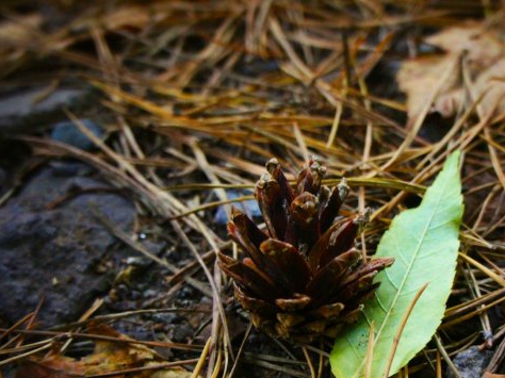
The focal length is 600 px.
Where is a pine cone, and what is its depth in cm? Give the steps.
Position in the image: (299, 258)
Edges: (276, 160), (312, 339)
Apparent size = √((312 - 276)² + (339 - 160)²) = 183 px
Actual size ≈ 4.4 cm
Distance from the camera = focal length · actual size / apparent size = 600 · 4.4 / 183 = 14.4 cm
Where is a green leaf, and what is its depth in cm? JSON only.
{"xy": [405, 278], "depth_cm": 15.5}
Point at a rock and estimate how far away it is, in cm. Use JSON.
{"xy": [50, 246], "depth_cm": 18.3}
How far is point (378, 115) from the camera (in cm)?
21.4
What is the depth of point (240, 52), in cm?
25.3
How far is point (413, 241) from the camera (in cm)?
16.1
